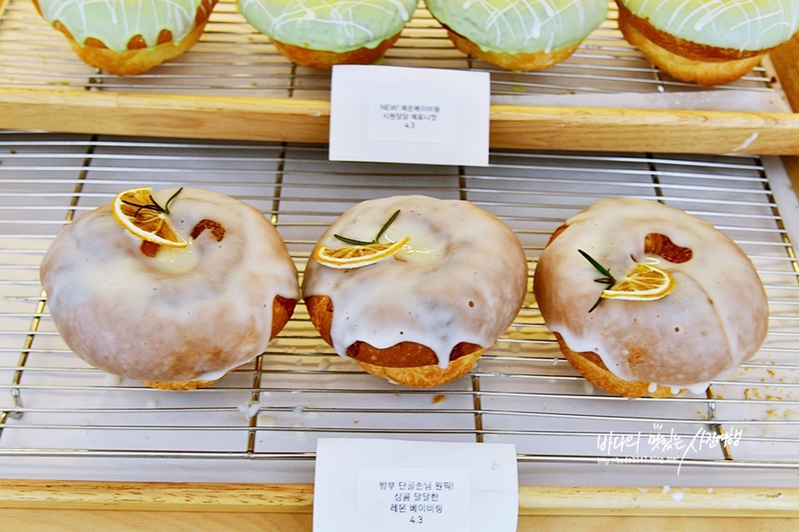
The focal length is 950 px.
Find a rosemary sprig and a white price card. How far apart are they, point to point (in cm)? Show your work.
Rosemary sprig: at (375, 238), depth ≈ 47.9 cm
White price card: at (409, 114), depth ≈ 53.0 cm
Offset across the image ≈ 7.2 cm
Depth offset = 53.0 − 47.9 = 5.1 cm
Distance = √(offset across the image² + depth offset²) = √(7.2² + 5.1²) = 8.8 cm
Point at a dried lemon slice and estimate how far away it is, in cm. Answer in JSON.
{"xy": [357, 254], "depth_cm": 46.8}
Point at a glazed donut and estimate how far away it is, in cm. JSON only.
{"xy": [172, 292], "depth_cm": 44.8}
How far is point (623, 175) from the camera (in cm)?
61.4
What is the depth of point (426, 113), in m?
0.530
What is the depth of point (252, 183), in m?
0.595
